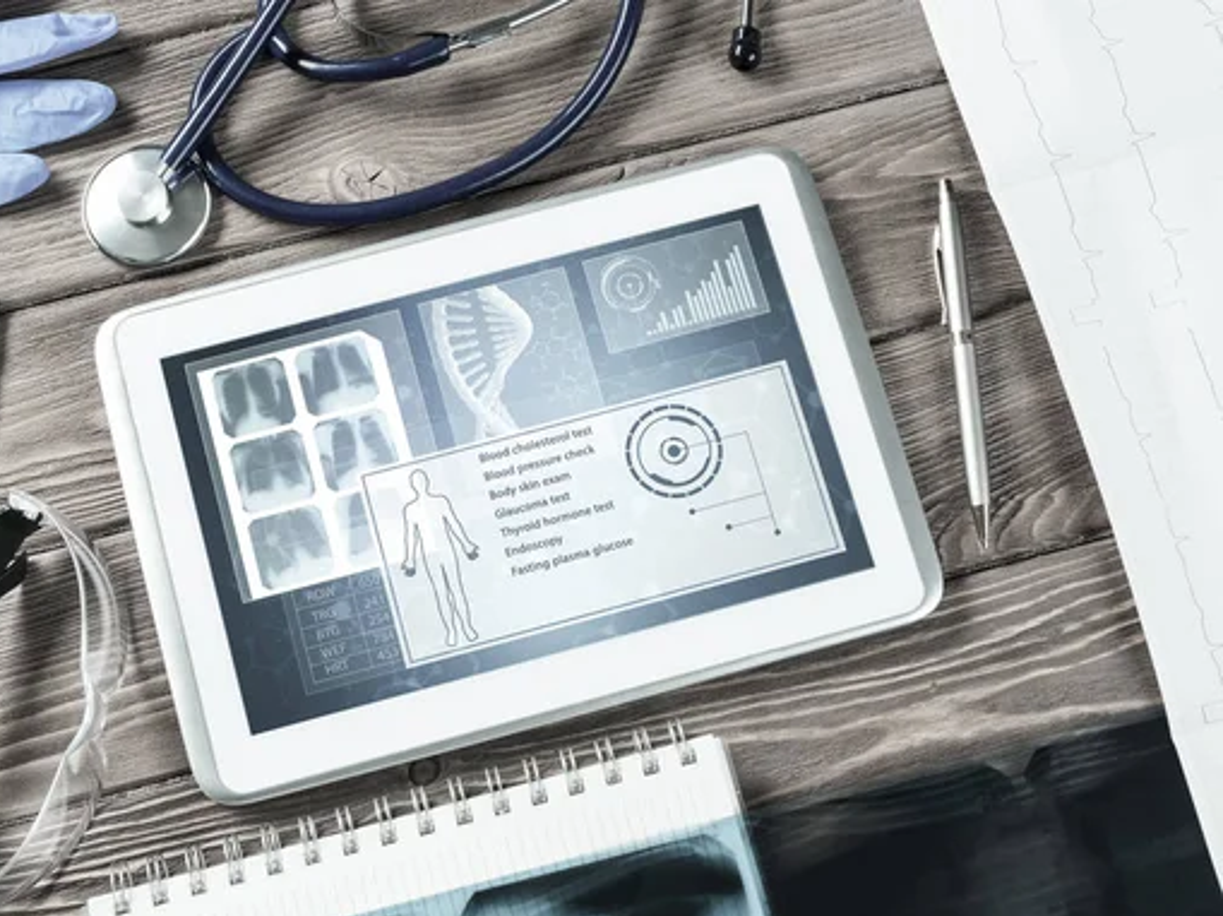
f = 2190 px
real length of the silver pen @ <962, 352>?
Answer: 0.131 meters or so.
How wide does the pen clip @ <940, 270> measure?
Answer: 0.004 meters
Along whichever side is longest, how long is the white tablet @ <508, 472>?
Answer: 0.258 meters, roughly.
